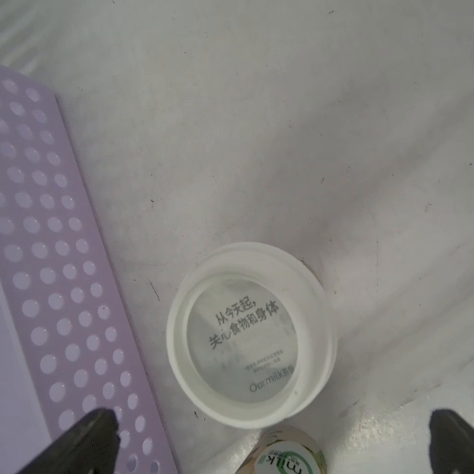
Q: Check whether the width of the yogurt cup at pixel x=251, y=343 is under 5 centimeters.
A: No
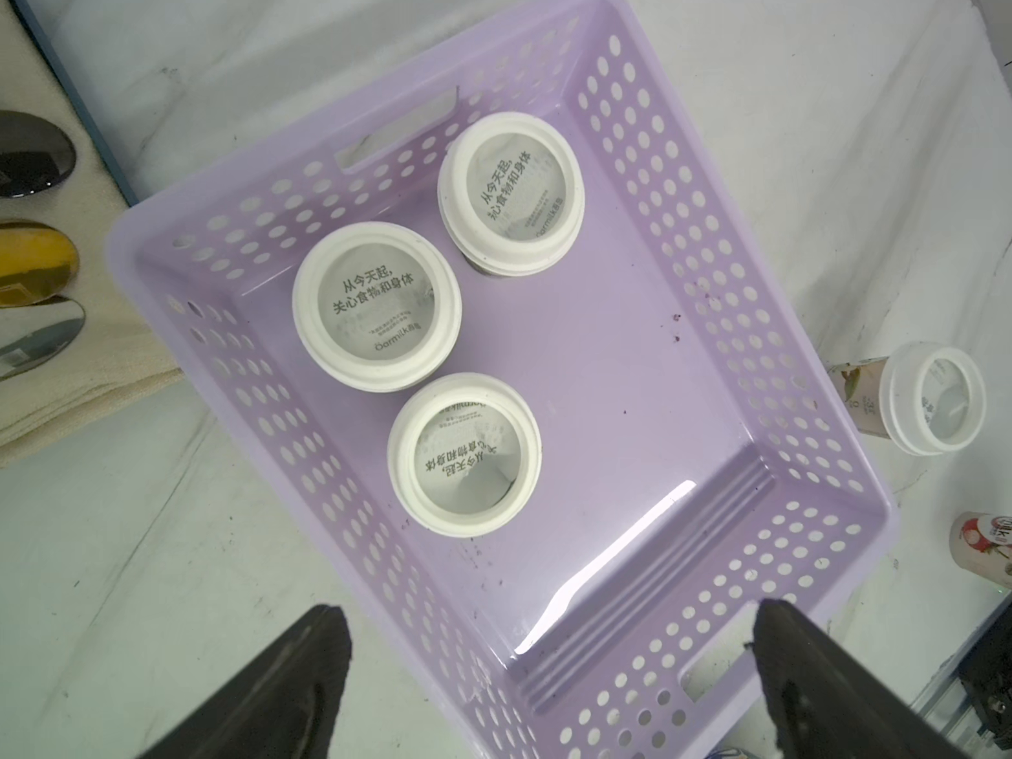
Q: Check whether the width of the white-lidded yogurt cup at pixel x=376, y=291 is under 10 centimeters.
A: Yes
